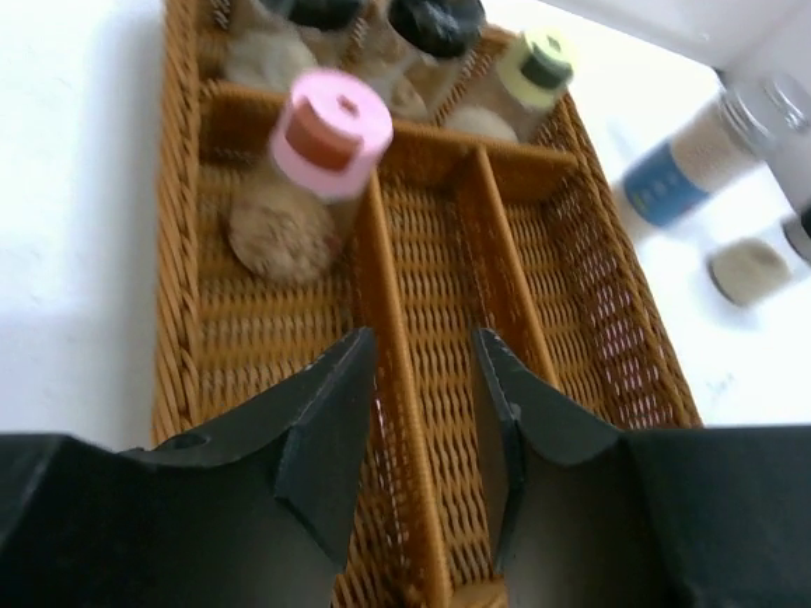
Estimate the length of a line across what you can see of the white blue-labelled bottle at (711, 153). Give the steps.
True size ≈ 5.4 cm
Endpoints: (689, 121), (731, 181)
Size in pixels = √((731 - 689)² + (181 - 121)²) = 73 px
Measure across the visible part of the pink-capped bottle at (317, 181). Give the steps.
True size ≈ 4.8 cm
Endpoints: (267, 155), (359, 203)
Size in pixels = √((359 - 267)² + (203 - 155)²) = 104 px
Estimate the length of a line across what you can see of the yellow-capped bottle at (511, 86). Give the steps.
True size ≈ 4.9 cm
Endpoints: (489, 70), (548, 113)
Size in pixels = √((548 - 489)² + (113 - 70)²) = 73 px
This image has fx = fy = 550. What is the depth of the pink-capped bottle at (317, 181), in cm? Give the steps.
Distance = focal length × true size / size in pixels = 550 × 4.8 / 104 = 25.4 cm
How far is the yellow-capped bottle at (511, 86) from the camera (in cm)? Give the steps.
Distance = focal length × true size / size in pixels = 550 × 4.9 / 73 = 36.9 cm
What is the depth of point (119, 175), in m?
0.30
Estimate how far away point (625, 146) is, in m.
0.57
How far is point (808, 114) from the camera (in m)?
0.43
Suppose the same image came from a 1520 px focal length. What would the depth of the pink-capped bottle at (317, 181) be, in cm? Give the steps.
Distance = focal length × true size / size in pixels = 1520 × 4.8 / 104 = 70.2 cm
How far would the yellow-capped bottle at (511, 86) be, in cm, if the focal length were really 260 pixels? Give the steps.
Distance = focal length × true size / size in pixels = 260 × 4.9 / 73 = 17.5 cm
